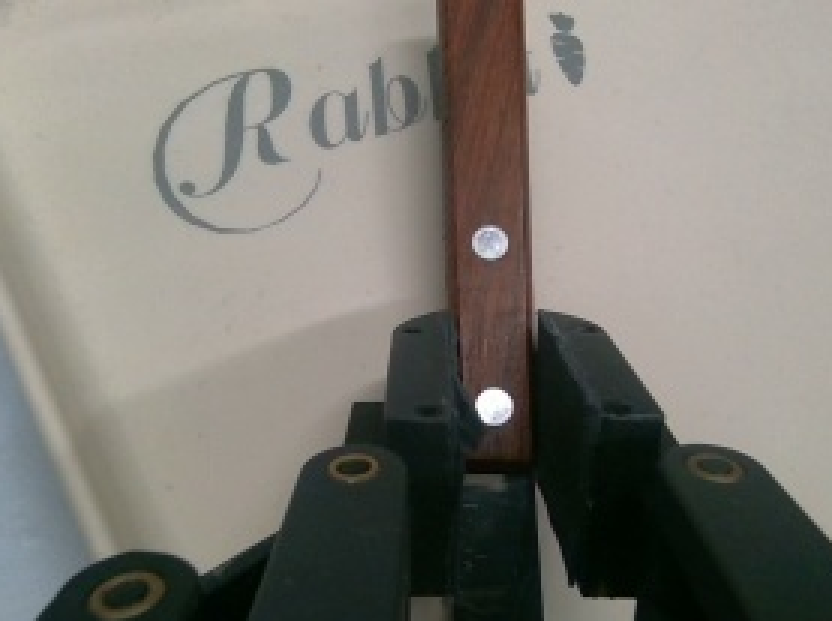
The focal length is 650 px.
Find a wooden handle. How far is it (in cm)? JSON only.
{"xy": [482, 202], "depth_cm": 9.5}
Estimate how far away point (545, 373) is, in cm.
9.2
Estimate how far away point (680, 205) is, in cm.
14.4
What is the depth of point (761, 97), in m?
0.161
